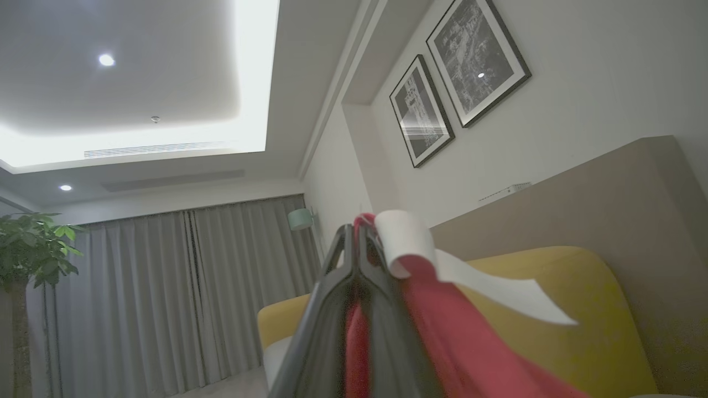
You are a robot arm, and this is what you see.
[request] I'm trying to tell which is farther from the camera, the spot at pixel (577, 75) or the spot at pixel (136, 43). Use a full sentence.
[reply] Comparing the spot at pixel (577, 75) with the spot at pixel (136, 43), the object at greater depth is the spot at pixel (136, 43).
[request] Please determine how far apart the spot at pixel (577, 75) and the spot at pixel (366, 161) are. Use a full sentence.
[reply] The distance separating the spot at pixel (577, 75) and the spot at pixel (366, 161) is roughly 1.41 metres.
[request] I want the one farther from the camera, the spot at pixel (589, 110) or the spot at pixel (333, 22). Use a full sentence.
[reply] In this photo, of the spot at pixel (589, 110) and the spot at pixel (333, 22), the more distant one is the spot at pixel (333, 22).
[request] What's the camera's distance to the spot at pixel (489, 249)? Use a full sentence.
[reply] The camera is separated from the spot at pixel (489, 249) by 1.18 metres.
